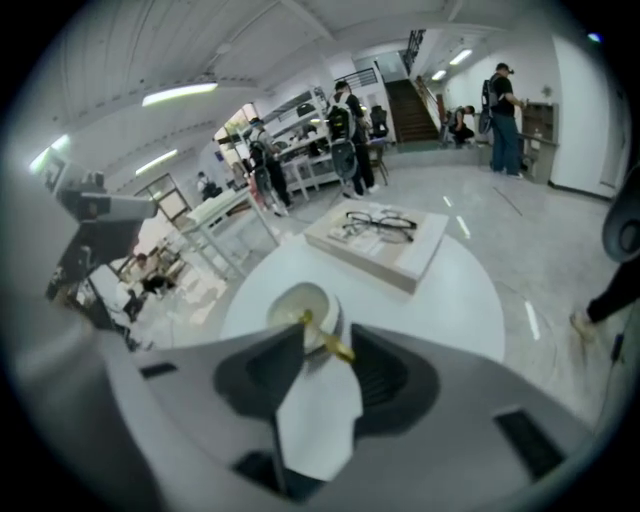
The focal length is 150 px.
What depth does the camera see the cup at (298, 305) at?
Approximately 8.4 inches
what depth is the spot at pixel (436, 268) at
Approximately 8.5 inches
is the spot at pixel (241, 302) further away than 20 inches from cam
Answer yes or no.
No
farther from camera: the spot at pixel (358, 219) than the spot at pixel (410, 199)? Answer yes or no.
No
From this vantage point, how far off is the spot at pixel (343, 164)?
Approximately 65.8 inches
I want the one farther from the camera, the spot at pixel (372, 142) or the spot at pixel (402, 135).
The spot at pixel (402, 135)
